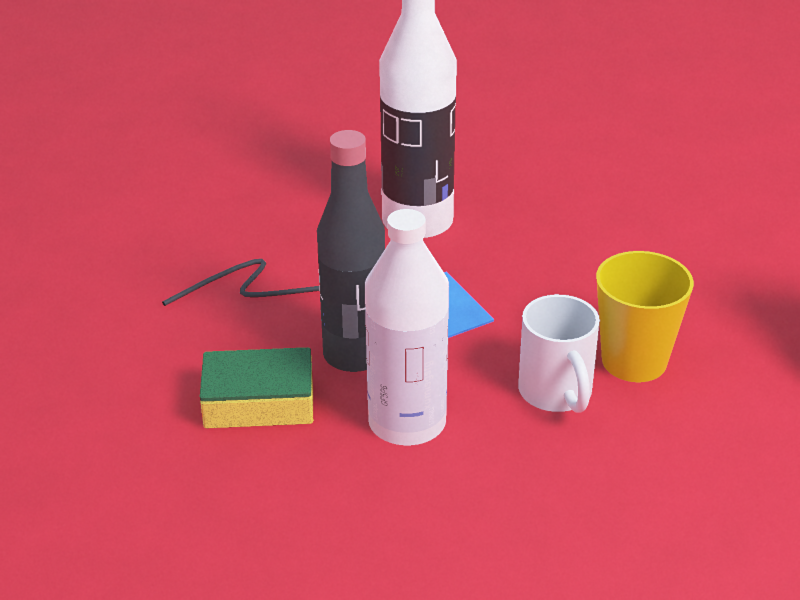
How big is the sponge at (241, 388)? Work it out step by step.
Real size ≈ 9.7 cm
Opposite edges: (200, 390), (312, 385)
Apparent size = √((312 − 200)² + (390 − 385)²) = 112 px
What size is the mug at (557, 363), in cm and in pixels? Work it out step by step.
Real size ≈ 10.3 cm
Opposite edges: (554, 411), (562, 295)
Apparent size = √((562 − 554)² + (411 − 295)²) = 116 px
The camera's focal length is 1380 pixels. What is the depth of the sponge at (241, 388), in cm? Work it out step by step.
Distance from the camera = focal length × real size / apparent size = 1380 × 9.7 / 112 = 119.5 cm
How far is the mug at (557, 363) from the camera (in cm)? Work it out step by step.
Distance from the camera = focal length × real size / apparent size = 1380 × 10.3 / 116 = 122.5 cm
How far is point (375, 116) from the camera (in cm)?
164.3
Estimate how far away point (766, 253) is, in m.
1.418
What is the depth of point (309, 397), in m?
1.199
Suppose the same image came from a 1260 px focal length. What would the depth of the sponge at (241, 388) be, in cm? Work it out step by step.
Distance from the camera = focal length × real size / apparent size = 1260 × 9.7 / 112 = 109.1 cm
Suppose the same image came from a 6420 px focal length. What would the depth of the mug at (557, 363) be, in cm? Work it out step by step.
Distance from the camera = focal length × real size / apparent size = 6420 × 10.3 / 116 = 570.1 cm
